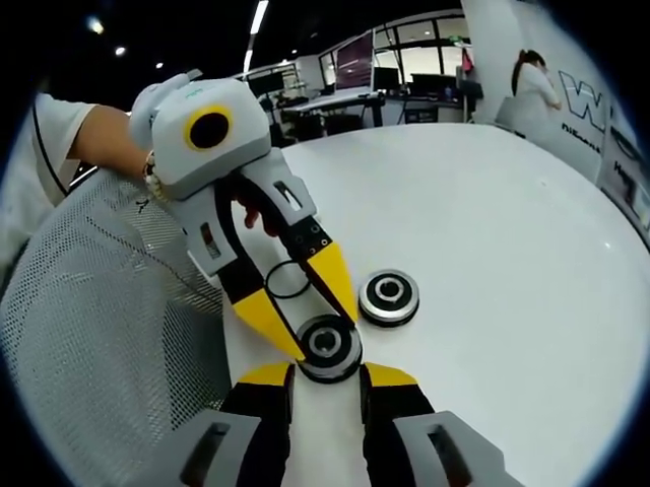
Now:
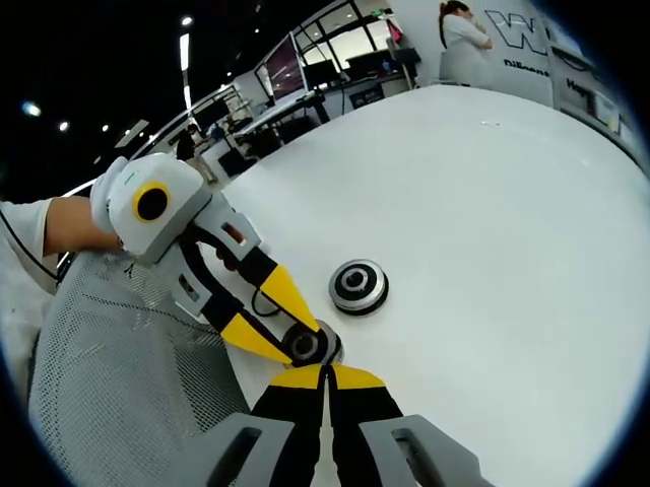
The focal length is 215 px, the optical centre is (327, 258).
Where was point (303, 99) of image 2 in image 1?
[365, 97]
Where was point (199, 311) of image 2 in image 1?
[214, 271]
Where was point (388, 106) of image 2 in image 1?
[447, 130]
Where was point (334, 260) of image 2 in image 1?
[372, 262]
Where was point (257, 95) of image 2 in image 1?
[314, 81]
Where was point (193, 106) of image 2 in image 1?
[250, 71]
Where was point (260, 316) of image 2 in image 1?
[275, 296]
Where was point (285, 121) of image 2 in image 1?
[336, 113]
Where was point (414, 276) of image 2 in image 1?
[444, 304]
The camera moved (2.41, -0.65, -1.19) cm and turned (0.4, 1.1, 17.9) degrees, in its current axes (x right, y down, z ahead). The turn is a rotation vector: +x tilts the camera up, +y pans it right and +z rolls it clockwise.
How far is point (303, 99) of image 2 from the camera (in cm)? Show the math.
Match in image 1: (365, 97)
Lens distortion: too large to triangulate
Depth by eye ≈ 50.5 cm
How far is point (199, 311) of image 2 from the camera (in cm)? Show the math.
Match in image 1: (214, 271)
Lens distortion: too large to triangulate
Depth by eye ≈ 12.5 cm
